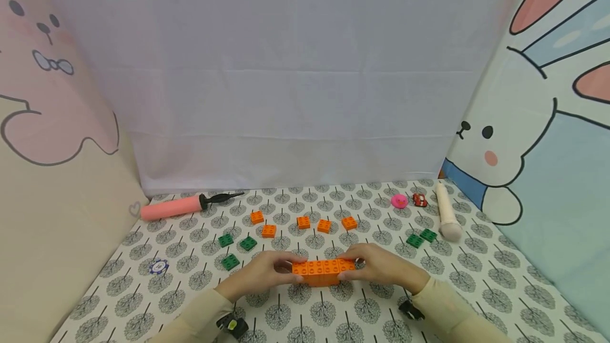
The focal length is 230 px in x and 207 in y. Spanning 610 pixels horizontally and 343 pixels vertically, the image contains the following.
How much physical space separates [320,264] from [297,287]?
0.278 ft

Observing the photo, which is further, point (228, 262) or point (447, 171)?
point (447, 171)

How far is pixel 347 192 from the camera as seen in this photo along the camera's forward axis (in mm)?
737

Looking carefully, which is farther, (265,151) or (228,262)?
(265,151)

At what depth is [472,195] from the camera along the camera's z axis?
68.4cm

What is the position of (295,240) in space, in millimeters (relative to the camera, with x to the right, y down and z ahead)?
(-28, 198, 591)

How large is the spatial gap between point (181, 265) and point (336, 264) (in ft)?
1.201

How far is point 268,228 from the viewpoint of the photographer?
1.976 ft

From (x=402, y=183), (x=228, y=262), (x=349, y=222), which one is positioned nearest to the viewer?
(x=228, y=262)

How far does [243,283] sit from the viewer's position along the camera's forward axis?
401mm

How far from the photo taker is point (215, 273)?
0.520m

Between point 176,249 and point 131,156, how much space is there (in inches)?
13.77

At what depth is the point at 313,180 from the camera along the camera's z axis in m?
0.764

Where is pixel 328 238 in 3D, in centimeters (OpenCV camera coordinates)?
(5.9, 19.3, 59.4)

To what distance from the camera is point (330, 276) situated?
1.600 ft

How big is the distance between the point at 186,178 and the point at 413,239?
27.01 inches

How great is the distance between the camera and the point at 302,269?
0.456 m

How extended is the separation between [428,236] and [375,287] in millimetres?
212

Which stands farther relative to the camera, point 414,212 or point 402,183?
point 402,183

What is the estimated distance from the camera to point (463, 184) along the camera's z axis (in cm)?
72.0

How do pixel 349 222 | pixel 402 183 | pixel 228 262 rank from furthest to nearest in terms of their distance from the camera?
pixel 402 183, pixel 349 222, pixel 228 262

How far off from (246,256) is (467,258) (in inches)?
20.71

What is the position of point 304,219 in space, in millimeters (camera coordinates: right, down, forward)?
(-6, 147, 628)
